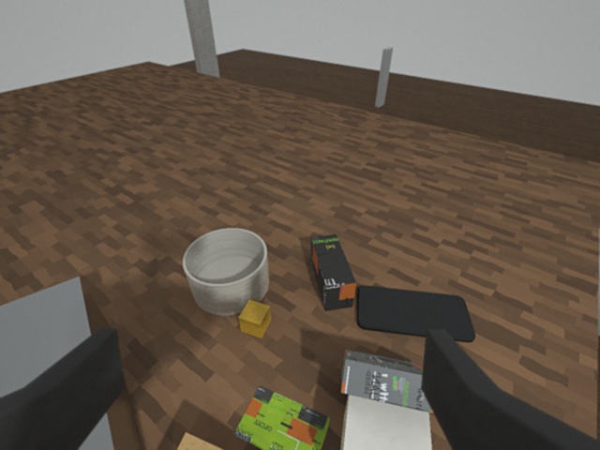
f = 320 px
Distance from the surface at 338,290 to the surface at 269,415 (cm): 16.4
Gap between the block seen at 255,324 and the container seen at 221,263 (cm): 0.7
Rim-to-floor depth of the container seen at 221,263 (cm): 5.6
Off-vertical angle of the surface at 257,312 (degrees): 90
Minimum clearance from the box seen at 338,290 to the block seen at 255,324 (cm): 7.4
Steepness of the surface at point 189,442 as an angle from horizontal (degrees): 21
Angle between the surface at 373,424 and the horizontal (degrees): 0
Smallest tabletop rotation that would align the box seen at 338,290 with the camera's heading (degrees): 10
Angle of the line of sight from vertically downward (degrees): 51
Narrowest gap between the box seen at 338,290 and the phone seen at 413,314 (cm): 0.6
